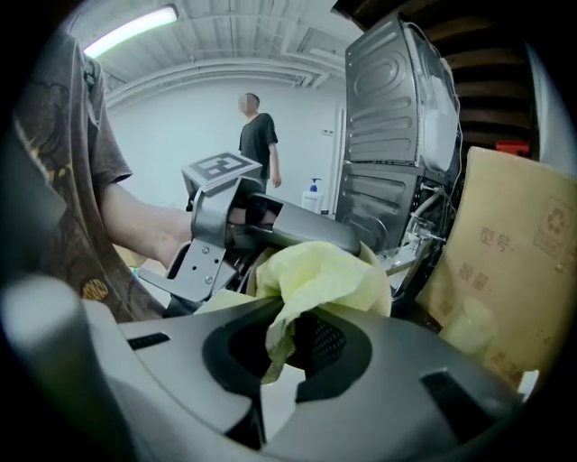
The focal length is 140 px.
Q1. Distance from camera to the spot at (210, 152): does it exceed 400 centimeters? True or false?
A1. false

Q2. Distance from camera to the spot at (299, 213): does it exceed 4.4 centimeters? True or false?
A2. true

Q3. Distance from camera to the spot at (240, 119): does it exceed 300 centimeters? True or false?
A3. false

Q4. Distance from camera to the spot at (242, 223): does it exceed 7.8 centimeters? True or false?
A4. true

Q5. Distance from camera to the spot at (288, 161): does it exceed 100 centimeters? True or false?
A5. true

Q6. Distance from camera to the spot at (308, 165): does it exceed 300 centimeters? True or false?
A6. false

